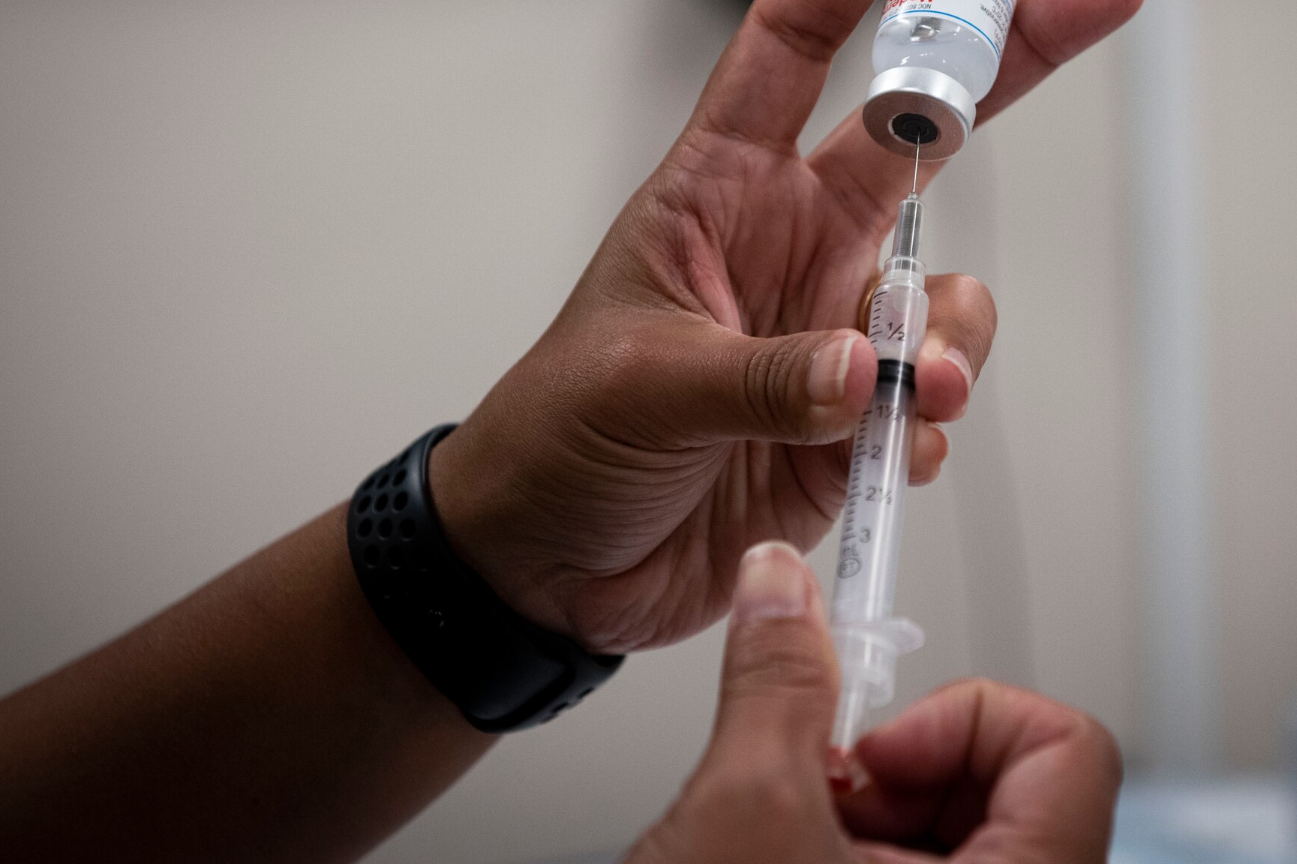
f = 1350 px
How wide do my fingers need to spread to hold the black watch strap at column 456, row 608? 2.1 cm
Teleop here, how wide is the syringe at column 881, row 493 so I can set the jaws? 0.9 cm
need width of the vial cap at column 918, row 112 2.0 cm
